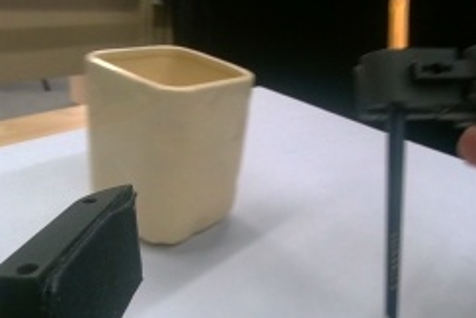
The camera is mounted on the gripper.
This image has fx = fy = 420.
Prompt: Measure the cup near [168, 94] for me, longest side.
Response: ~0.139 metres

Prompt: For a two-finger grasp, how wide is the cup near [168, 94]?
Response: ~0.098 metres

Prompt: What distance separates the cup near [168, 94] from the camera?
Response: ~0.223 metres

